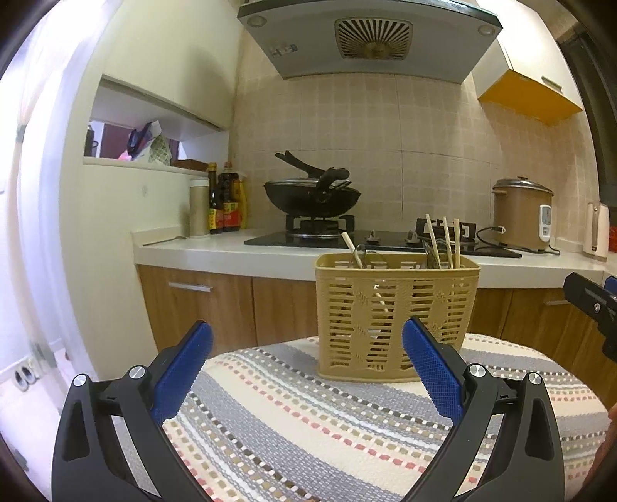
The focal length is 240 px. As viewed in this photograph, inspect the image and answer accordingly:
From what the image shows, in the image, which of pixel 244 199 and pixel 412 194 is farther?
pixel 244 199

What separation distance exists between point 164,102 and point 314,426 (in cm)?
98.4

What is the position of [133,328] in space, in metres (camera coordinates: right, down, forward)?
(-0.538, 0.223, 0.558)

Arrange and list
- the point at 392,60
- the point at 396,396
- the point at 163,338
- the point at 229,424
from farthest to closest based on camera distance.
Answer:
the point at 392,60, the point at 163,338, the point at 396,396, the point at 229,424

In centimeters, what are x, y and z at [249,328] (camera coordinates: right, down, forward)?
(-14.0, 17.4, 53.7)

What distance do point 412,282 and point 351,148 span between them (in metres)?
0.885

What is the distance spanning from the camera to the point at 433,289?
22.0 cm

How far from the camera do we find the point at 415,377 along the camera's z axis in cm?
24.3

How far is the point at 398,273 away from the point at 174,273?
54.9cm

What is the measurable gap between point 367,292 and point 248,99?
118.4 centimetres

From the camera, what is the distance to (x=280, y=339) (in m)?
0.522

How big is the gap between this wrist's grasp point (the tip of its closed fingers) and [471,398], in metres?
0.095

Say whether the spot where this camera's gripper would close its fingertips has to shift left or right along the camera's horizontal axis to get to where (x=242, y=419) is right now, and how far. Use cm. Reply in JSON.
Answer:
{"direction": "left", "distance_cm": 6.9}

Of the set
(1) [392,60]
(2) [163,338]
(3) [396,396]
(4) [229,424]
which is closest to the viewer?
(4) [229,424]

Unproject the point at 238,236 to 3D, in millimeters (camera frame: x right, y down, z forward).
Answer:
(-232, -64, 761)

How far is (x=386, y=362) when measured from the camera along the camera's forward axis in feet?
0.815

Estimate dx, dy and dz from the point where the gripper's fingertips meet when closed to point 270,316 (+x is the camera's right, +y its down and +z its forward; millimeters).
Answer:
(-84, 102, 386)

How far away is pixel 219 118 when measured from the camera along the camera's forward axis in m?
0.932

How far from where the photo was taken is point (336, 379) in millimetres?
265

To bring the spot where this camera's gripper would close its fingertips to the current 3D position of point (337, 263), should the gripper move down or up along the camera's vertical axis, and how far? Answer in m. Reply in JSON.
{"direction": "up", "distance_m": 0.024}

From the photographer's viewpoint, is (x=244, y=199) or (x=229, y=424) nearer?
(x=229, y=424)

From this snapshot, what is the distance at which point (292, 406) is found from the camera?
224 millimetres

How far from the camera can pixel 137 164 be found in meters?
0.542

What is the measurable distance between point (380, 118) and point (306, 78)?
41.0 centimetres

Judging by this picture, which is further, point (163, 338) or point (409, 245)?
point (163, 338)

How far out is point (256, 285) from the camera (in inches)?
19.93

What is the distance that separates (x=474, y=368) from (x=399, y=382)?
226mm
